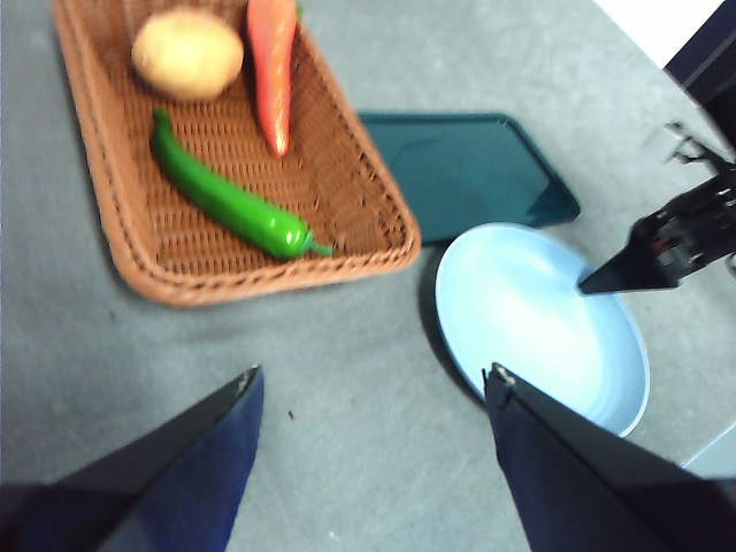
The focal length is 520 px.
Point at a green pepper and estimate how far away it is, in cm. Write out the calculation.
Position in the image: (254, 219)
Endpoints: (152, 134), (302, 254)
Size in the image = sqrt((302 - 152)^2 + (254 - 134)^2) = 192 px
Real size: about 13.8 cm
Distance from the camera = focal length * real size / size in the image = 520 * 13.8 / 192 = 37.4 cm
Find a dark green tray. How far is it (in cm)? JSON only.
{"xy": [468, 171], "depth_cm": 53.6}
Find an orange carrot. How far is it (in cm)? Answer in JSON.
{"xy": [271, 17], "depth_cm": 42.5}
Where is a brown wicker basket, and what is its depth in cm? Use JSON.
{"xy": [173, 253], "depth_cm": 33.9}
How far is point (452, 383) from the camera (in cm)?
38.4
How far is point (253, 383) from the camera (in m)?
0.118
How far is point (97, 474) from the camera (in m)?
0.081
